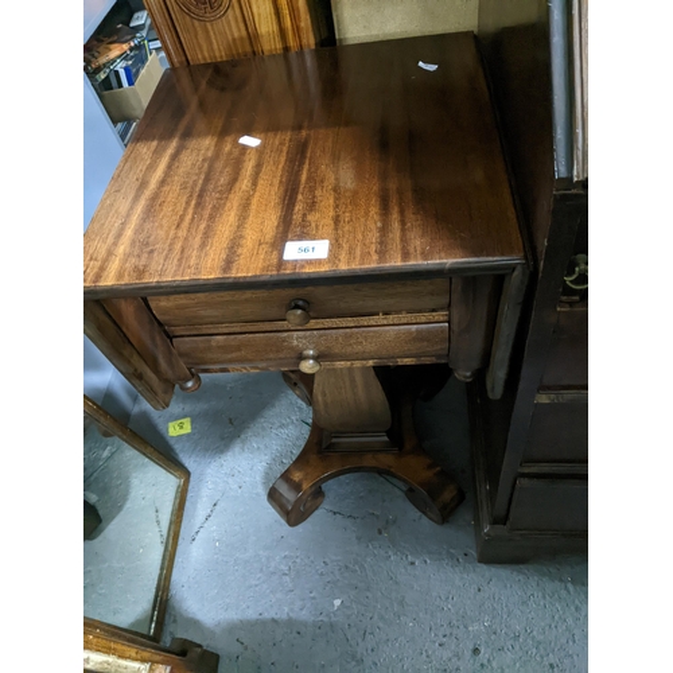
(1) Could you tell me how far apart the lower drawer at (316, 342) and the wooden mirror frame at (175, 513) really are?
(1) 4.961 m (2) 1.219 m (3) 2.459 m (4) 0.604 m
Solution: 4
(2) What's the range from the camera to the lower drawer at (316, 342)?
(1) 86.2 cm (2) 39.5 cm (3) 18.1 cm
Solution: 1
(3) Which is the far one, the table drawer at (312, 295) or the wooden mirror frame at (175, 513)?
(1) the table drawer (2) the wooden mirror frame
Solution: 2
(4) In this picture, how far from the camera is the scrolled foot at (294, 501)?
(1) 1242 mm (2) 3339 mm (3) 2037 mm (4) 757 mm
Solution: 1
